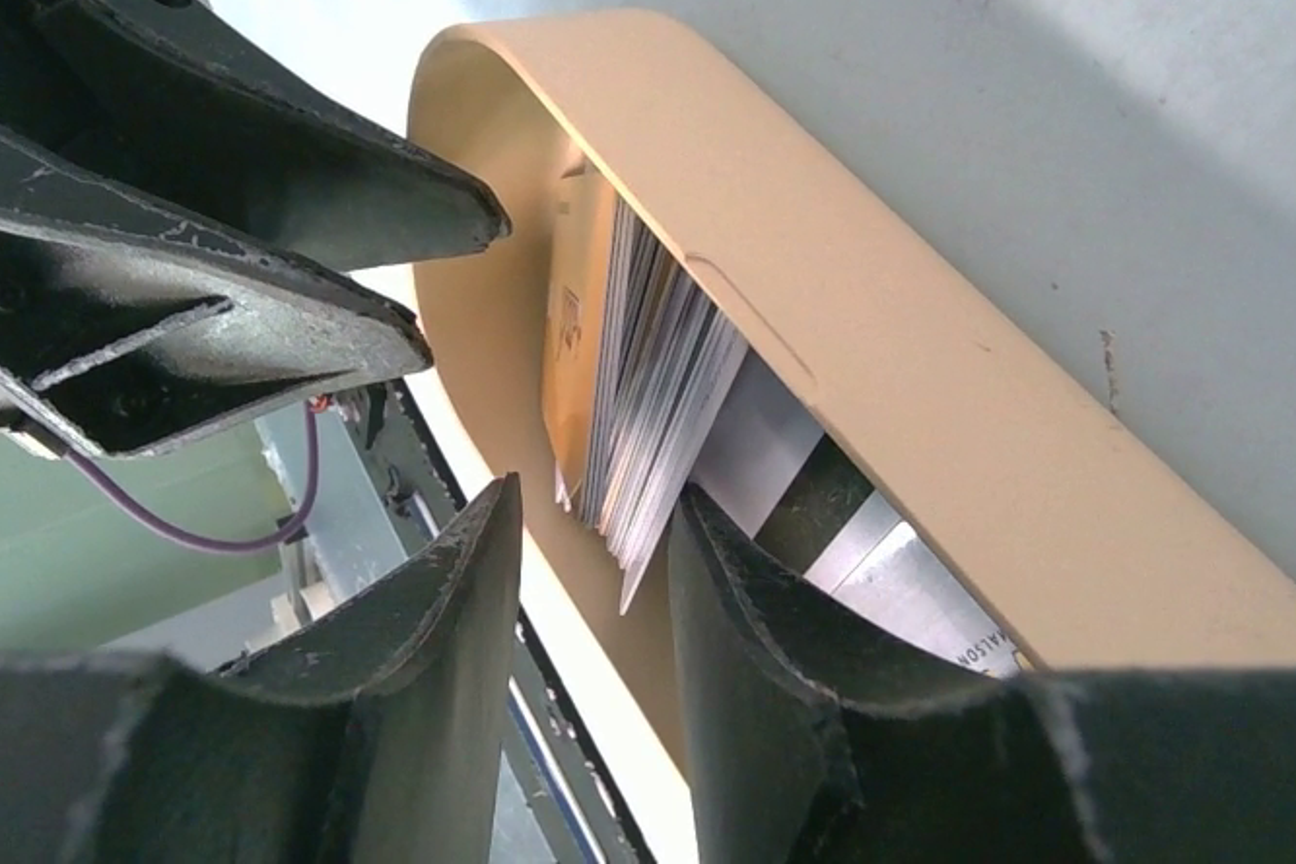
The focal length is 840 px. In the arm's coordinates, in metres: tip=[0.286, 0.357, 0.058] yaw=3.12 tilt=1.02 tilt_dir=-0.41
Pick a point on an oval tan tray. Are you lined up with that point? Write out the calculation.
Oval tan tray: pixel (1124, 581)
Spot straight below the gripper: (683, 456)
Error right in the image ≈ 0.075 m
Error up in the image ≈ 0.031 m, ignoring height (the point only appears below the landing spot because of the viewpoint)
Image right, in the arm's axes = (cos(yaw), sin(yaw)) = (cos(3.12), sin(3.12)) = (-1.000, 0.022)
Image up, in the arm's axes = (-sin(yaw), cos(yaw)) = (-0.022, -1.000)
Move = error right * image right + error up * image up = 0.075 * (-1.000, 0.022) + 0.031 * (-0.022, -1.000) = (-0.076, -0.029) m
Goal = tip + move = (0.286, 0.357) + (-0.076, -0.029) = (0.210, 0.328) m
Length of the move = sqrt((-0.076)^2 + (-0.029)^2) = 0.081 m
Lined up (within 0.02 m)? 0.081 >= 0.02, so no
